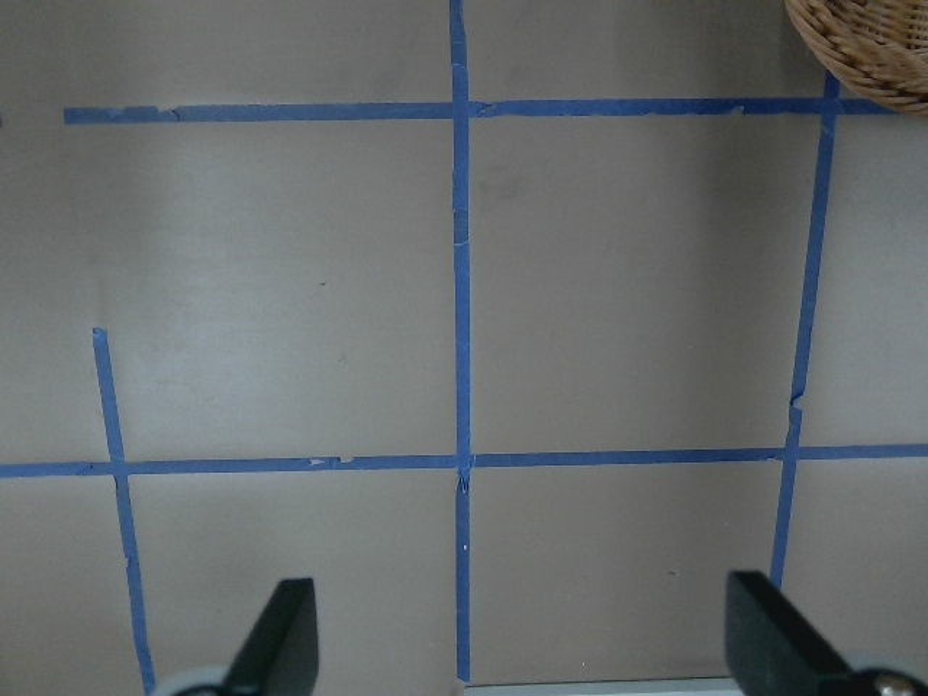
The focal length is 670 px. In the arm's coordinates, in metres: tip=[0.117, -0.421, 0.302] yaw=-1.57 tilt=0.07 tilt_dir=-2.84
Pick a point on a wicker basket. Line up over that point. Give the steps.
Wicker basket: pixel (867, 28)
Going straight down, the gripper lands at: (476, 354)
Offset right in the image: about 0.239 m
Offset up in the image: about 0.200 m
Image right, in the arm's axes = (cos(yaw), sin(yaw)) = (cos(-1.57), sin(-1.57)) = (0.001, -1.000)
Image up, in the arm's axes = (-sin(yaw), cos(yaw)) = (1.000, 0.001)
Move = offset right * image right + offset up * image up = 0.239 * (0.001, -1.000) + 0.200 * (1.000, 0.001) = (0.200, -0.239) m
Target = tip + move = (0.117, -0.421) + (0.200, -0.239) = (0.317, -0.660) m
Length of the move = sqrt(0.200^2 + (-0.239)^2) = 0.312 m
Lined up before moving (within 0.02 m)? 0.312 >= 0.02, so no
